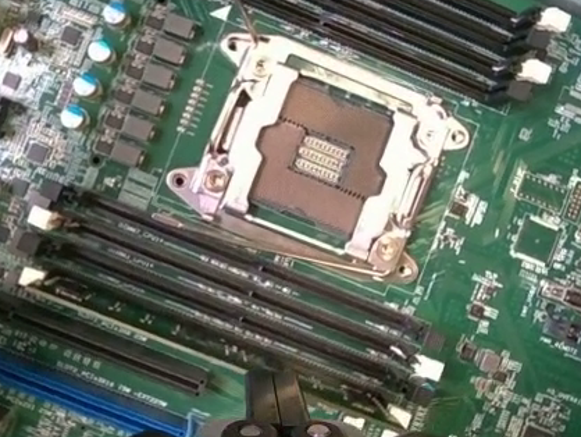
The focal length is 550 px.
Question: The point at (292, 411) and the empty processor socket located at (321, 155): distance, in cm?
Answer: 11.1 centimetres

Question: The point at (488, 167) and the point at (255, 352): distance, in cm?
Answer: 11.6 centimetres

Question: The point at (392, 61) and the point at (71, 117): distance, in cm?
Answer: 12.3 centimetres

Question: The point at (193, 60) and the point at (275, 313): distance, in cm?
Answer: 10.2 centimetres

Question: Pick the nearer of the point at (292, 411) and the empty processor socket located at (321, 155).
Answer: The point at (292, 411)

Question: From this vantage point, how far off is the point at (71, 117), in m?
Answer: 0.190 metres

